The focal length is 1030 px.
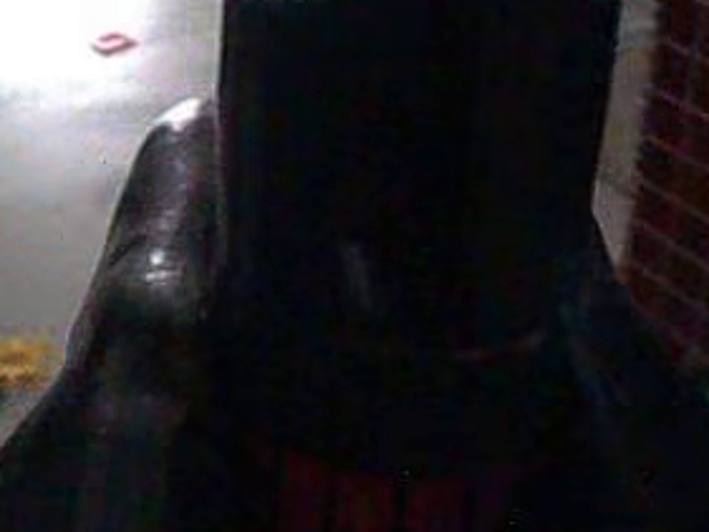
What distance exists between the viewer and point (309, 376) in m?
0.06

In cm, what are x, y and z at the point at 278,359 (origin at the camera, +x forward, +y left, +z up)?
(6.3, 0.5, -0.6)

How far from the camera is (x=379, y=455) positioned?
0.06 m

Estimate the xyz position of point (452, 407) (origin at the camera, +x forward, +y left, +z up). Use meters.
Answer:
(0.063, -0.006, -0.008)

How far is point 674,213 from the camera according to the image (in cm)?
96.0

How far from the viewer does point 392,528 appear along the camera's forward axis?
6.7cm

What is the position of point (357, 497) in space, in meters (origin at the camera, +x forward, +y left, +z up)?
(0.066, 0.000, -0.015)

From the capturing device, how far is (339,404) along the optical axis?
6.3cm

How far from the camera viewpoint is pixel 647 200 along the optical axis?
98.9 centimetres

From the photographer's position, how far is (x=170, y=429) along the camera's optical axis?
2.52 inches

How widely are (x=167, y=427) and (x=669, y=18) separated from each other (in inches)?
35.24

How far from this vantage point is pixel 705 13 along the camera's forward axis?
2.780ft

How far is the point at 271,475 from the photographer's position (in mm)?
68
